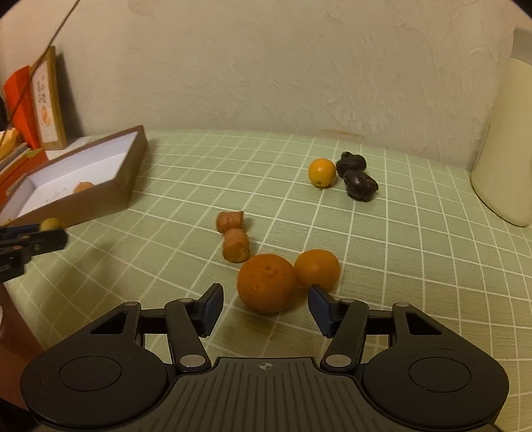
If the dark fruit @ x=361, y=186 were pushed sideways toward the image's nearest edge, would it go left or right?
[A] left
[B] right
[B]
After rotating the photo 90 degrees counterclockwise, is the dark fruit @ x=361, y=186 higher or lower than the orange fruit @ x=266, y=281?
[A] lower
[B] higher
[B]
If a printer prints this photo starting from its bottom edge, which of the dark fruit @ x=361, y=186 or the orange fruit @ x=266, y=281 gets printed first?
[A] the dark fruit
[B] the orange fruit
[B]
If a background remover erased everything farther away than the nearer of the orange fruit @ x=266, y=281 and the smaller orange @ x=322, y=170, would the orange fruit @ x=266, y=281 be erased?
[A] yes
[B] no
[B]
